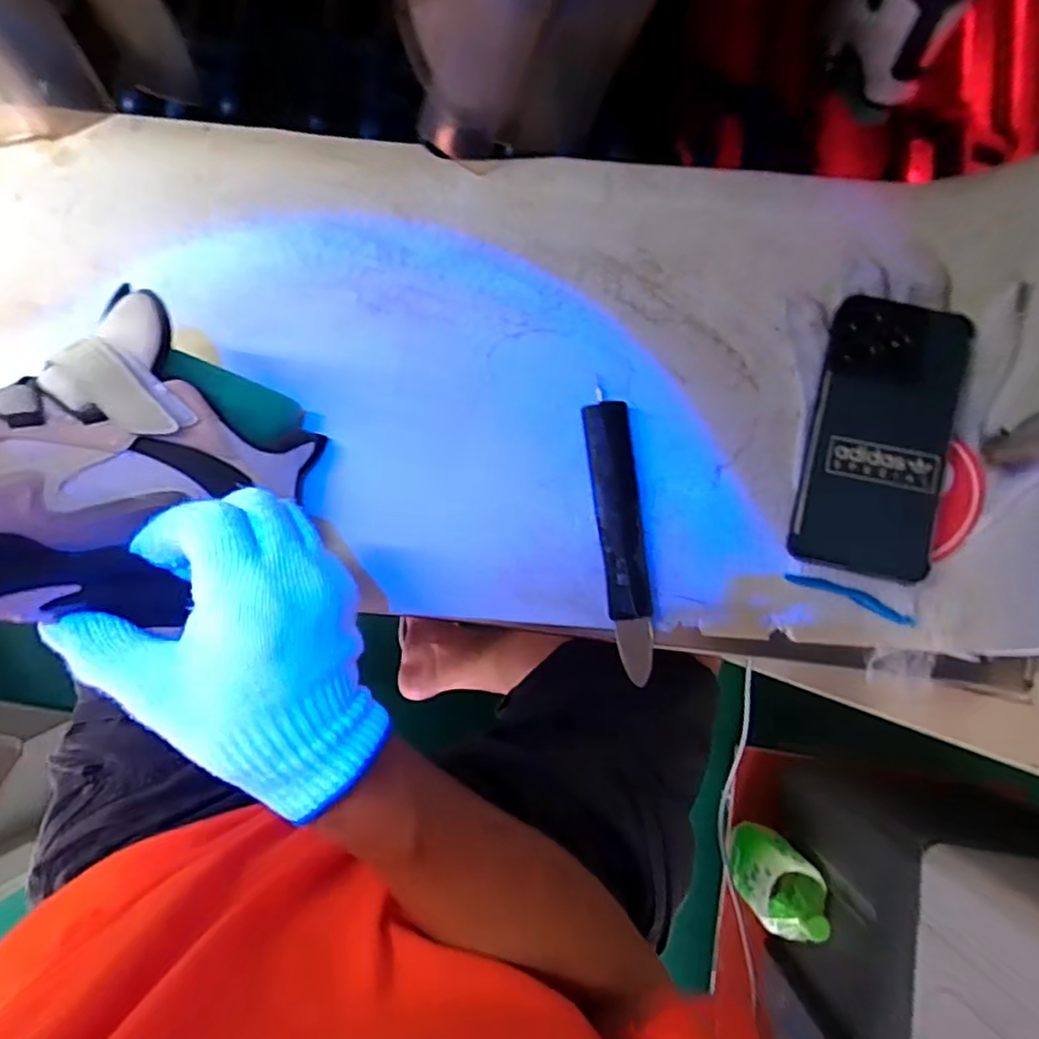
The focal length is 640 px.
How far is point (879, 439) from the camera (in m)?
0.37
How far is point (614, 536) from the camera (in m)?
0.38
